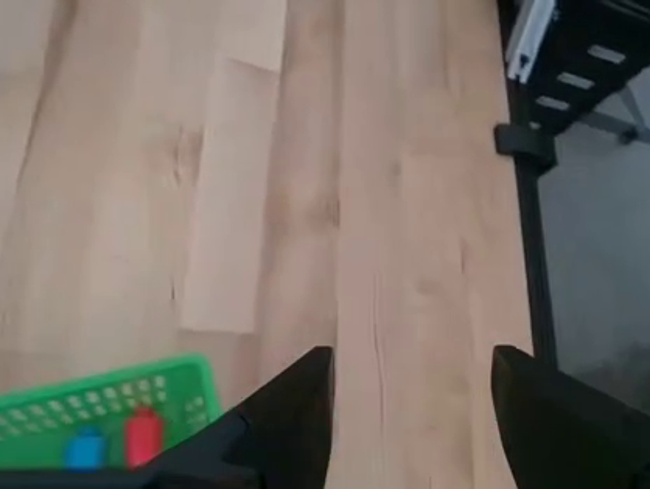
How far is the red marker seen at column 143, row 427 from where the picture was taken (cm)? 24.5 centimeters.
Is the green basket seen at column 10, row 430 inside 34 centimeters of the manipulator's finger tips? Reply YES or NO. YES.
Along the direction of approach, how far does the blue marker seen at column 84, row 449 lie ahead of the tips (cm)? 9.7 centimeters.
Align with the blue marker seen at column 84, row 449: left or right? Left.
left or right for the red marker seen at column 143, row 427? Left.
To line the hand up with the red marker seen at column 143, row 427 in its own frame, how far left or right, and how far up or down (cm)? Left 12.2 centimeters, then down 9.4 centimeters.
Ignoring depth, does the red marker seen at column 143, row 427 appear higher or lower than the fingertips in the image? Lower.
